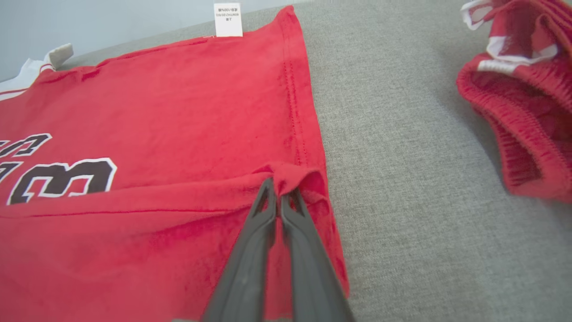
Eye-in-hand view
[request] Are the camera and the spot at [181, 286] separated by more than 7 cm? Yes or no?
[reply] Yes
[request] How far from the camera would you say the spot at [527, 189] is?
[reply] 10.8 cm
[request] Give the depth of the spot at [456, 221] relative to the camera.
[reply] 11.5 cm
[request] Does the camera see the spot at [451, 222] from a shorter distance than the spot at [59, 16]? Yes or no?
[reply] Yes
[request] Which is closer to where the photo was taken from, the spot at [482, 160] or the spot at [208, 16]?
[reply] The spot at [482, 160]
